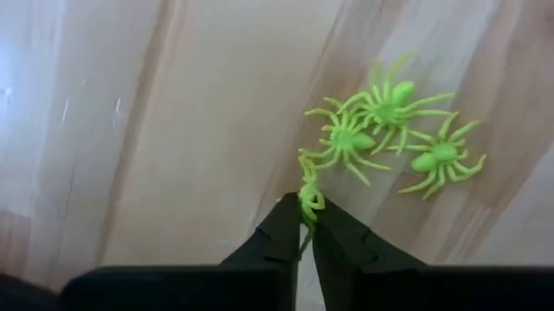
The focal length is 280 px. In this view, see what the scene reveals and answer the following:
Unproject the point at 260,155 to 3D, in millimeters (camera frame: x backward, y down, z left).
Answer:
(-103, -1, 7)

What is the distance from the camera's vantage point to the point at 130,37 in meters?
0.09

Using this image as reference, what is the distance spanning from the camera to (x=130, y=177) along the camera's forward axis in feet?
0.36

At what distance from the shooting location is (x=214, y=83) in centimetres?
9.7

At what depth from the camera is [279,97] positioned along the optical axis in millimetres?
97

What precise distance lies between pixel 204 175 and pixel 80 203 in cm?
5.4

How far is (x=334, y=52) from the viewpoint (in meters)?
0.09

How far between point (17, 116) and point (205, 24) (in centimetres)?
8.0

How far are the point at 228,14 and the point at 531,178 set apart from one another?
0.396 feet

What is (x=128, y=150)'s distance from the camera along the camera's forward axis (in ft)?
0.35

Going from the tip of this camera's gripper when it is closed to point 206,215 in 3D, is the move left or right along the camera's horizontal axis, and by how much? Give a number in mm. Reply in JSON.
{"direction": "left", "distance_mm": 39}

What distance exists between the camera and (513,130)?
96mm

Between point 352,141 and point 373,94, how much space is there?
17 millimetres

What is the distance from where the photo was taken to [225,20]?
9.1cm

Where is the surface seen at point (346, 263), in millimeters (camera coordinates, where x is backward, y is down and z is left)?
(-63, 24, -15)

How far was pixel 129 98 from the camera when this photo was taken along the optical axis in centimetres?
10.0

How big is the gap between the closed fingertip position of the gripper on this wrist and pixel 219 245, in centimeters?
3.9

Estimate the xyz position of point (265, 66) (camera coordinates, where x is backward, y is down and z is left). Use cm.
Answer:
(-9.4, -3.1, 0.5)

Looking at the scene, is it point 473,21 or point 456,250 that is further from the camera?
point 456,250

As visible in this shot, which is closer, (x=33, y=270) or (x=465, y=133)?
(x=465, y=133)

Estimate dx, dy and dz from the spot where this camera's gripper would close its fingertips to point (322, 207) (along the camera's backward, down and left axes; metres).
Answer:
(0.018, -0.003, -0.004)

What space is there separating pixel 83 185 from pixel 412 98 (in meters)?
0.13

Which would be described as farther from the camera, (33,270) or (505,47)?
(33,270)

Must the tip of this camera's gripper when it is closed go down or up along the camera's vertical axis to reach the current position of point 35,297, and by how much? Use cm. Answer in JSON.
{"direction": "down", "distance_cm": 4.2}

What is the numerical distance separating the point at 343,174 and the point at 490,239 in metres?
0.06
